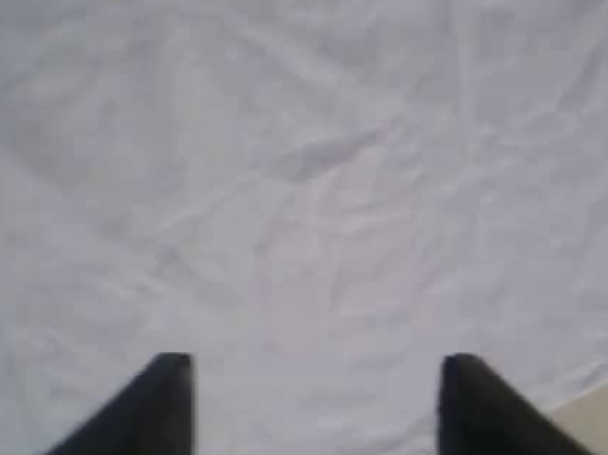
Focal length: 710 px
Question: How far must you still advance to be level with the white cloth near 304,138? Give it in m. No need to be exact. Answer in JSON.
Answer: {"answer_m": 0.22}

